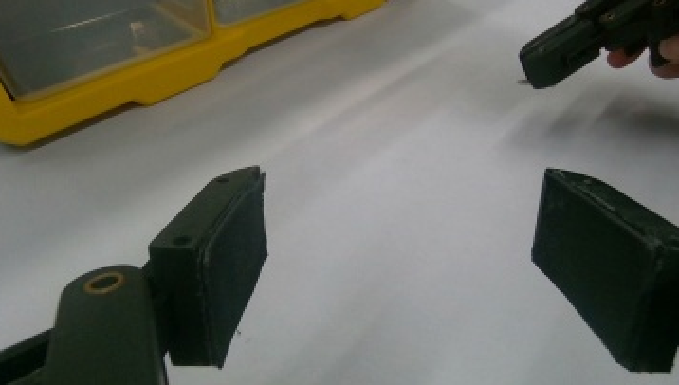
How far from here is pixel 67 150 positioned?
0.23m

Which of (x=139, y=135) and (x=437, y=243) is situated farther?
(x=139, y=135)

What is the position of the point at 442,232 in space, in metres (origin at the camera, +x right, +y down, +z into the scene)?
(0.052, 0.020, 0.204)

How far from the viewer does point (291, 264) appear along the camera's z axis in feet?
0.61

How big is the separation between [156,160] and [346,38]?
0.19m

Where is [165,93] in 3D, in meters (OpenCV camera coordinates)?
(-0.108, -0.061, 0.261)

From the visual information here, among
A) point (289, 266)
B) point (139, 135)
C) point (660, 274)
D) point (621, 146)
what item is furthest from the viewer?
point (621, 146)

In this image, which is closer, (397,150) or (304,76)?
(397,150)

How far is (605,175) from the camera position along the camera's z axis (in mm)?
243

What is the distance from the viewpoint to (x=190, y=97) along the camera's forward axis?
268mm

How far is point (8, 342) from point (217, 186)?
0.12 metres

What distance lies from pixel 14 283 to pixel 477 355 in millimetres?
188

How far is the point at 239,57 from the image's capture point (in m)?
0.30

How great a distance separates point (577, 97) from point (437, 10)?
0.16 meters

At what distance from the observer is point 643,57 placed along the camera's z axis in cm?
35.2

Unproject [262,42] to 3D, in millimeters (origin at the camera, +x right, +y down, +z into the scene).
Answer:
(-60, -117, 323)

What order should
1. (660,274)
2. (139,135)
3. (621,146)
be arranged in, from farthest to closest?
(621,146), (139,135), (660,274)

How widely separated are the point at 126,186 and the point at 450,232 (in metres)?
0.17

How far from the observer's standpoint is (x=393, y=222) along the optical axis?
207 mm

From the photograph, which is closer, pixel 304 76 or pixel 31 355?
pixel 31 355

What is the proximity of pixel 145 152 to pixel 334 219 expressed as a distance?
0.11 m

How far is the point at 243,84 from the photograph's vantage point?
283 millimetres

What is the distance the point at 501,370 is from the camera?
158mm
